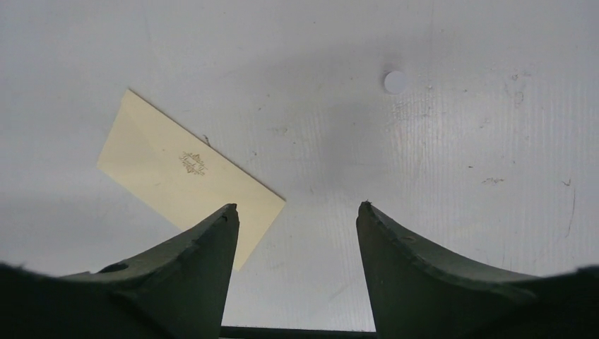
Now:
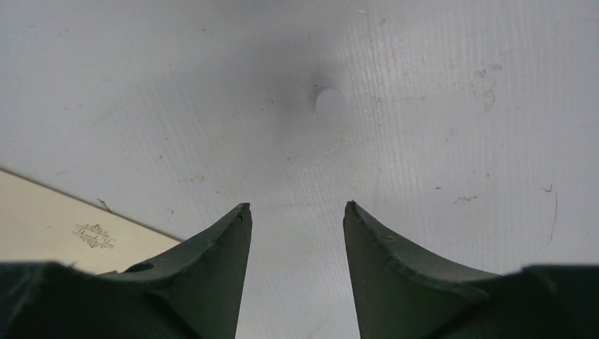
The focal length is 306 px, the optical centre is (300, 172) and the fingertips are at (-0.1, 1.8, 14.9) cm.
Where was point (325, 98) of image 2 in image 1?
[391, 81]
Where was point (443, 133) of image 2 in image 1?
[478, 121]
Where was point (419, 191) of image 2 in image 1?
[454, 167]
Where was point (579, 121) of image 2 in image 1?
[595, 126]
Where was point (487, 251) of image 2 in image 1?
[508, 234]
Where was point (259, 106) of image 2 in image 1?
[341, 81]
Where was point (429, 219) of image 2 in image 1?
[460, 194]
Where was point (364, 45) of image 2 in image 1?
[425, 46]
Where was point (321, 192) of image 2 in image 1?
[374, 155]
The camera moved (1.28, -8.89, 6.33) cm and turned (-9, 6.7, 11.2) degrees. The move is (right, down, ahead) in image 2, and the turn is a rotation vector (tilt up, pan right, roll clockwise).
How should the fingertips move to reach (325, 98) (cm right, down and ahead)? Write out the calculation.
Match in image 1: (391, 81)
Lens distortion: small
Corrected for the turn = (391, 81) rotated by (9, -6.7, -11.2) degrees = (333, 15)
Disparity in y = 15 - 98 = -83 px
Pixels from centre = 15 - 172 = -157 px
Depth = (focal length · move down - pixels from centre · move ahead) / disparity = (306 · (-8.89) - (-157) · 6.33) / (-83) = (-2720.34 - (-993.81)) / (-83) = -1726.53 / (-83) = 20.8 cm
Right of the camera = (x - centre x) · depth / focal length = (325 - 300) · 20.8 / 306 = 1.7 cm
Down from the camera = (y - centre y) · depth / focal length = (98 - 172) · 20.8 / 306 = -5.0 cm
Offset = (right, down, depth) - fingertips = (1.7, -5.0, 20.8) - (-0.1, 1.8, 14.9) = (1.8, -6.8, 5.9) cm
If I closed now, would that point be between the fingertips? no
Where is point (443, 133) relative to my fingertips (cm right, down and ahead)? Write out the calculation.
Match in image 1: (478, 121)
Lens distortion: small
Corrected for the turn = (478, 121) rotated by (9, -6.7, -11.2) degrees = (423, 44)
Disparity in y = 44 - 133 = -89 px
Pixels from centre = 44 - 172 = -128 px
Depth = (focal length · move down - pixels from centre · move ahead) / disparity = (306 · (-8.89) - (-128) · 6.33) / (-89) = (-2720.34 - (-810.24)) / (-89) = -1910.1 / (-89) = 21.5 cm
Right of the camera = (x - centre x) · depth / focal length = (443 - 300) · 21.5 / 306 = 10.0 cm
Down from the camera = (y - centre y) · depth / focal length = (133 - 172) · 21.5 / 306 = -2.7 cm
Offset = (right, down, depth) - fingertips = (10.0, -2.7, 21.5) - (-0.1, 1.8, 14.9) = (10.1, -4.5, 6.6) cm
If I closed now, would that point be between the fingertips? no
